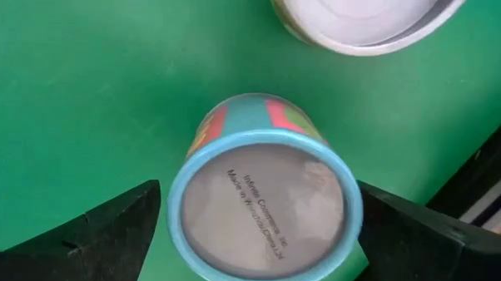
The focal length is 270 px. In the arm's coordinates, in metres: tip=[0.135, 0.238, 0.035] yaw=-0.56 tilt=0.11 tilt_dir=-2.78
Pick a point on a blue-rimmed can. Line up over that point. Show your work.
Blue-rimmed can: pixel (265, 207)
Where the gripper would land: (259, 193)
Gap right in the image ≈ 0.002 m
Gap up in the image ≈ 0.005 m (measured in the arm's xy plane; from this camera angle, the point appears below the landing spot)
Image right, in the arm's axes = (cos(yaw), sin(yaw)) = (cos(-0.56), sin(-0.56)) = (0.847, -0.531)
Image up, in the arm's axes = (-sin(yaw), cos(yaw)) = (0.531, 0.847)
Move = gap right · image right + gap up · image up = 0.002 · (0.847, -0.531) + 0.005 · (0.531, 0.847) = (0.004, 0.003) m
Goal = tip + move = (0.135, 0.238) + (0.004, 0.003) = (0.139, 0.241) m
Distance to move = √(0.004² + 0.003²) = 0.005 m
Lined up already (within 0.02 m)? 0.005 < 0.02, so yes
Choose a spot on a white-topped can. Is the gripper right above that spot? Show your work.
White-topped can: pixel (368, 20)
Where the gripper would land: (259, 193)
Gap right in the image ≈ 0.036 m
Gap up in the image ≈ 0.064 m
Image right, in the arm's axes = (cos(yaw), sin(yaw)) = (cos(-0.56), sin(-0.56)) = (0.847, -0.531)
Image up, in the arm's axes = (-sin(yaw), cos(yaw)) = (0.531, 0.847)
Move = gap right · image right + gap up · image up = 0.036 · (0.847, -0.531) + 0.064 · (0.531, 0.847) = (0.064, 0.035) m
Goal = tip + move = (0.135, 0.238) + (0.064, 0.035) = (0.199, 0.273) m
Distance to move = √(0.064² + 0.035²) = 0.073 m
Lined up (within 0.02 m)? 0.073 ≥ 0.02, so no
